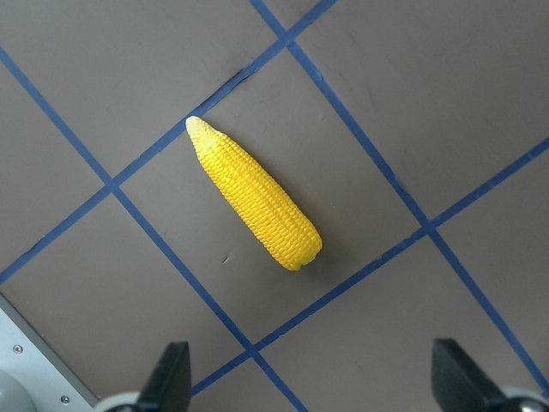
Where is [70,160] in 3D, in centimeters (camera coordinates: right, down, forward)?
(-22.2, -4.8, 42.4)

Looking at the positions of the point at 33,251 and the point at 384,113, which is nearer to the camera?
the point at 384,113

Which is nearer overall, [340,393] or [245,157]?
[245,157]

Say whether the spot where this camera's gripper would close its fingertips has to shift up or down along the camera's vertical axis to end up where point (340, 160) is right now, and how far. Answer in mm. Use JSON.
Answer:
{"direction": "up", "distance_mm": 104}

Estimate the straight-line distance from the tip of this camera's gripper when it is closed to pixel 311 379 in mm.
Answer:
329

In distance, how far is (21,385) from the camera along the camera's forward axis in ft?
1.520

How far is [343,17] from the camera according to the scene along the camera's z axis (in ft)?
1.258

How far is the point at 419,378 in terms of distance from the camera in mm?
448

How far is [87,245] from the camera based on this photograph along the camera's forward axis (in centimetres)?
44.1

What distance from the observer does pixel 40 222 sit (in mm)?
439

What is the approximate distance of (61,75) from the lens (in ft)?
1.340

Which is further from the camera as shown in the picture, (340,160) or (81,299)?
(81,299)

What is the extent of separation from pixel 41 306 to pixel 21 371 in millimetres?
83

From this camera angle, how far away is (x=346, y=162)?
40.9 centimetres

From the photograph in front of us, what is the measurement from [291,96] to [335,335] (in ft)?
0.865

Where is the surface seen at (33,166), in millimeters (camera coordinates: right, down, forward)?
(-264, -42, 428)

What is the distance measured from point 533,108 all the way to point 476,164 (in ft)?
0.244

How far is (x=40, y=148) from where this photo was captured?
42.4cm

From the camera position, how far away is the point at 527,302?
1.393ft

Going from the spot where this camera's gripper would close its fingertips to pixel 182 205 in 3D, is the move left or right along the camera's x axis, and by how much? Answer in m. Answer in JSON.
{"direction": "left", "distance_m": 0.115}

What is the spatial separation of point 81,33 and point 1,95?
11.2 centimetres

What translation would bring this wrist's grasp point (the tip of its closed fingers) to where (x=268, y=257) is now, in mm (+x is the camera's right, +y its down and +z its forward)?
(-22, -2, 271)

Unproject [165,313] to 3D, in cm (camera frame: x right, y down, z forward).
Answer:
(-12.8, 12.3, 45.0)

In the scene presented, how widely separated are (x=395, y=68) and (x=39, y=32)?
1.183ft

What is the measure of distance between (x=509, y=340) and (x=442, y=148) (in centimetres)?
22.6
